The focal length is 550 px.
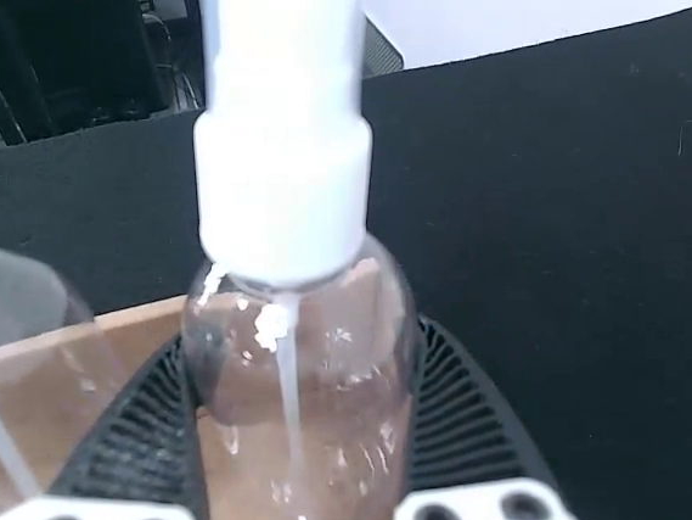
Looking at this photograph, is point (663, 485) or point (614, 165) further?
point (614, 165)

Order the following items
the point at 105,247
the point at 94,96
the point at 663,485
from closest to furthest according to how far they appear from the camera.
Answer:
1. the point at 663,485
2. the point at 105,247
3. the point at 94,96

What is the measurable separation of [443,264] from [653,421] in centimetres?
8.7

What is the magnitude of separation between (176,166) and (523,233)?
0.520ft

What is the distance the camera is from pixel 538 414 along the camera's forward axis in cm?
17.6

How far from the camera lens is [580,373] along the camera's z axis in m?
0.185

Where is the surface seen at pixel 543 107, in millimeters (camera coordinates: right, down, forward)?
(102, -79, 288)

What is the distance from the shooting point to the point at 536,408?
0.177 m

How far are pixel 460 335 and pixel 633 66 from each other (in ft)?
0.714

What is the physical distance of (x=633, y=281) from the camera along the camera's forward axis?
0.691 feet

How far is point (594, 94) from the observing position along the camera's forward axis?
296mm

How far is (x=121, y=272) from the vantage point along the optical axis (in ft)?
0.716

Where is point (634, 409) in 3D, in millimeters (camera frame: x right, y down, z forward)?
(91, 47, 176)

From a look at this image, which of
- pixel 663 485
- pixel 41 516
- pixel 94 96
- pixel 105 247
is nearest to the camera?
pixel 41 516

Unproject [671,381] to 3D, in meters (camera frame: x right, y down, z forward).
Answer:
(0.106, 0.040, 0.182)

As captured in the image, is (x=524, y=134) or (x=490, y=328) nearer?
(x=490, y=328)

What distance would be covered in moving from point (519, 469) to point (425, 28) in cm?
85.3

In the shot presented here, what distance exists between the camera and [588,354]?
190 mm

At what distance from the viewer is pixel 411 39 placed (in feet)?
2.958

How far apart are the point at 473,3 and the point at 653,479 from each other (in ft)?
2.185

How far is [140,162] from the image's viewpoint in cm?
25.8

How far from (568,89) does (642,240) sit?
11.2 centimetres
